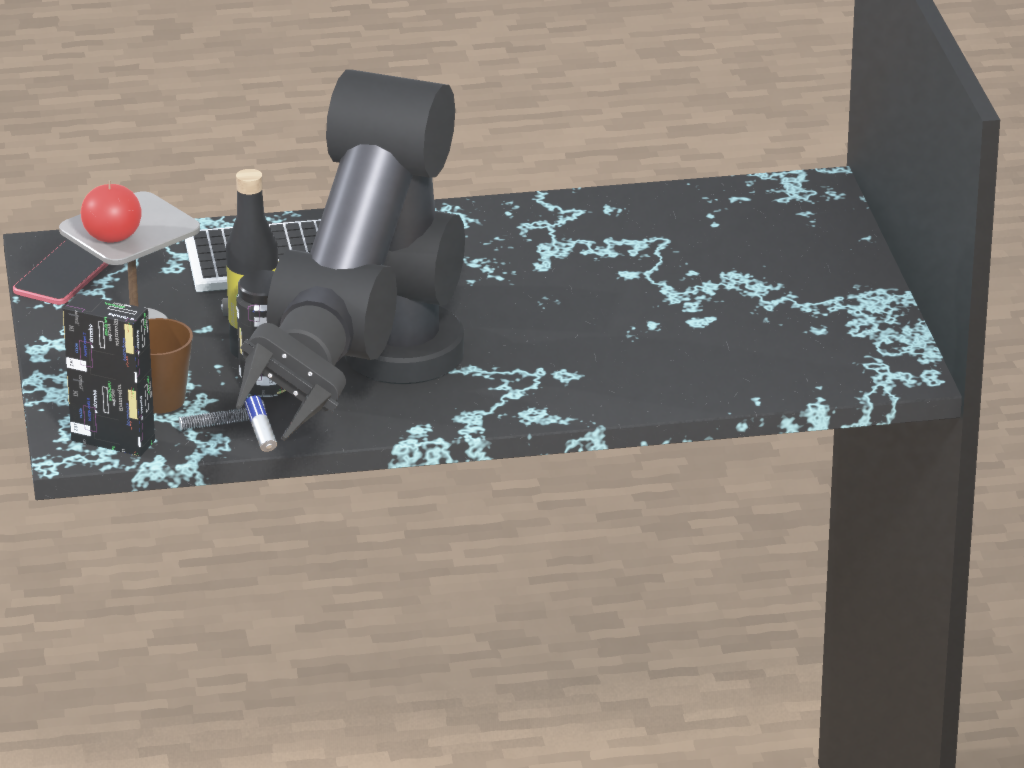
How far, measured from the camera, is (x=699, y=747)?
582.3 cm

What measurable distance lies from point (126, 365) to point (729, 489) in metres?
1.908

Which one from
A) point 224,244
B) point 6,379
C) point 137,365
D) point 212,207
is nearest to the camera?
point 137,365

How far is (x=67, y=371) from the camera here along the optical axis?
4.682 meters

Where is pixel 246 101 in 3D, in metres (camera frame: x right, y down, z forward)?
(-0.474, -0.505, 7.466)

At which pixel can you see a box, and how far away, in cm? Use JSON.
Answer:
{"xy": [109, 374], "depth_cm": 466.0}

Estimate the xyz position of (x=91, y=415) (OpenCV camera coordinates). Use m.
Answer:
(-0.473, 0.035, 4.700)

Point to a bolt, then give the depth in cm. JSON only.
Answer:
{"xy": [214, 418], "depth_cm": 473.5}

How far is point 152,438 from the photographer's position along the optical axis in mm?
4722

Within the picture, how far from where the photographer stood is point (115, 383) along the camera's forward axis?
466.3 centimetres

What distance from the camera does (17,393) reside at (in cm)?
662.1

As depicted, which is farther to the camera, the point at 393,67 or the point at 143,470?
the point at 393,67

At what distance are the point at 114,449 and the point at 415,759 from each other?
1.217m

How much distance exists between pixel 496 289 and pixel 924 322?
1.684ft

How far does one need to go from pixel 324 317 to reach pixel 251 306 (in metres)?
0.185

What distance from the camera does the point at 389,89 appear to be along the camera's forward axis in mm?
4659

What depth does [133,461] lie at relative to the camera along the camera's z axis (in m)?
4.694

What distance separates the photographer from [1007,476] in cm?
641.5

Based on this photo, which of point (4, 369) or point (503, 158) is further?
point (503, 158)
